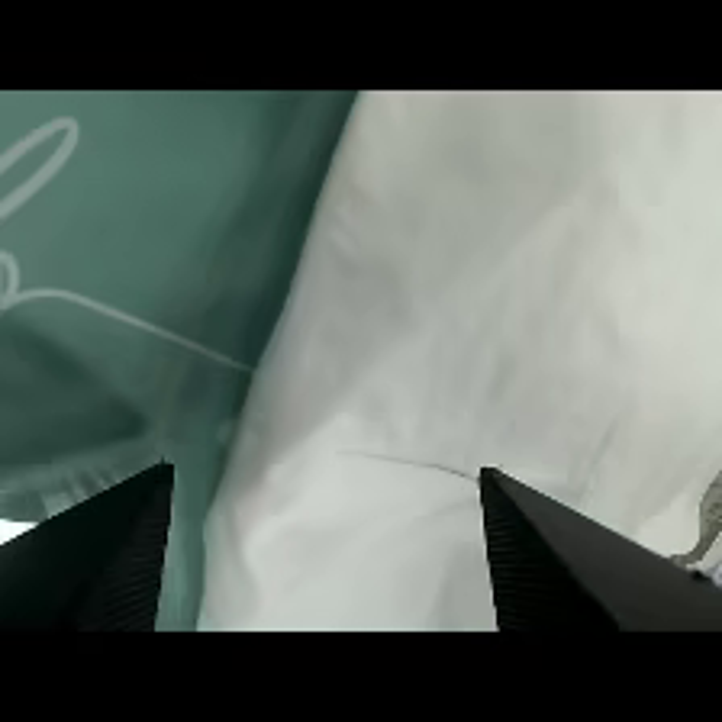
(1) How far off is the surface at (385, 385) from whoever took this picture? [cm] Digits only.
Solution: 24.1
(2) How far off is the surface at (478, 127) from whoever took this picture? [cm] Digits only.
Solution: 21.3
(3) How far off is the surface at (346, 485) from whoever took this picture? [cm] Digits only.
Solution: 25.2
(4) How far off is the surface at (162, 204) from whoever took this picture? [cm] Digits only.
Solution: 15.1
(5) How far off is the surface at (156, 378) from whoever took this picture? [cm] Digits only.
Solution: 17.1
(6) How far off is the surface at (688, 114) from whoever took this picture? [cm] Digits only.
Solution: 30.5
